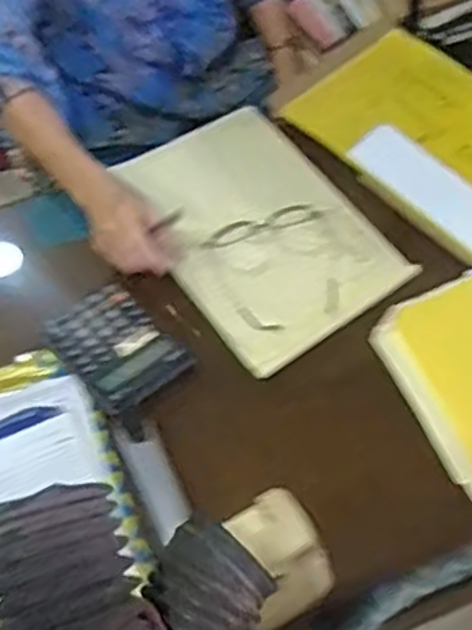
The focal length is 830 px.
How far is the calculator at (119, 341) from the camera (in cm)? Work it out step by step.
Endpoints: (82, 298), (154, 394)
Actual size ≈ 12.2 cm
Size in pixels = √((154 - 82)² + (394 - 298)²) = 120 px
Distance = focal length × actual size / size in pixels = 830 × 12.2 / 120 = 84.4 cm
